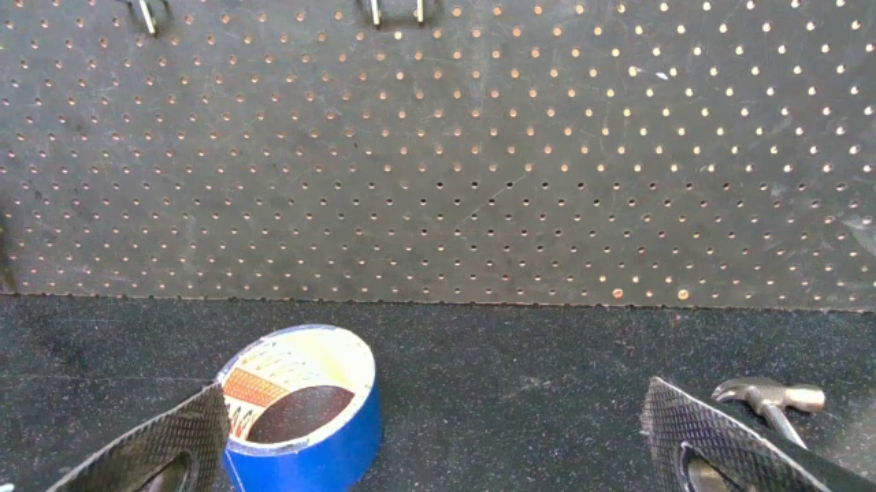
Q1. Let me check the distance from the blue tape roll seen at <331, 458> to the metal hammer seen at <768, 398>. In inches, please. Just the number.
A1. 9.9

